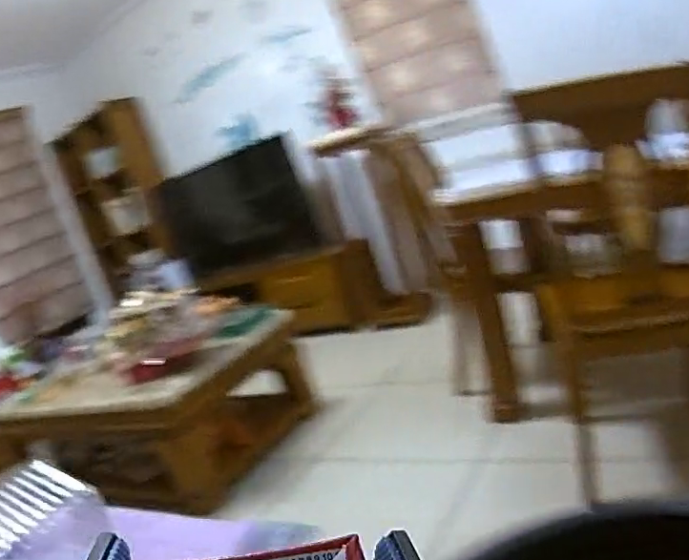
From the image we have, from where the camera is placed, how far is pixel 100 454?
2409 mm

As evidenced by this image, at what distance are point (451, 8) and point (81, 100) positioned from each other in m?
3.080

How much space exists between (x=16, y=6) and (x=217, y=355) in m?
2.875

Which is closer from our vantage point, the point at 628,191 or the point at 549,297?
the point at 628,191

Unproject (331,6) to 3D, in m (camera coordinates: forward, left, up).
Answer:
(3.422, 0.015, 1.728)

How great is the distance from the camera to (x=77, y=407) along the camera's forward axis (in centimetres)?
200.5

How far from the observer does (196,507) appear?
1.902 m

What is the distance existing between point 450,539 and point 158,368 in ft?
3.909

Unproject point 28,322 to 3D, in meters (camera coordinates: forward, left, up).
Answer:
(3.854, 2.285, -0.239)

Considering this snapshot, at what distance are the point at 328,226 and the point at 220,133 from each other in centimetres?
114.5

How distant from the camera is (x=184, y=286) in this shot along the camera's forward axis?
155.74 inches

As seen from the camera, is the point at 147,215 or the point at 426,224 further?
the point at 147,215

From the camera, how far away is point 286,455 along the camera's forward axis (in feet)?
7.108

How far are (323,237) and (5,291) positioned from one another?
2.313 m

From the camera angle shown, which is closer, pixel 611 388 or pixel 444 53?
pixel 611 388

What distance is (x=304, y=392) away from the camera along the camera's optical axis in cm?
244.7

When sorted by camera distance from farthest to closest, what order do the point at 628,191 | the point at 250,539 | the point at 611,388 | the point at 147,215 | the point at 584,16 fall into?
the point at 147,215 → the point at 584,16 → the point at 611,388 → the point at 628,191 → the point at 250,539

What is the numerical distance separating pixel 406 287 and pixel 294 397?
124.6 cm

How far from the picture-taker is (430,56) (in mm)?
3308

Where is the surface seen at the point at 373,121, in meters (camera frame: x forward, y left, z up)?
(3.581, -0.201, 0.988)

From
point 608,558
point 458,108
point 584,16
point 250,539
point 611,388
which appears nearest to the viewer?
point 608,558

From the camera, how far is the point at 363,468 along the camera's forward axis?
190.6 centimetres

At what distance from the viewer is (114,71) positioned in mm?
4249
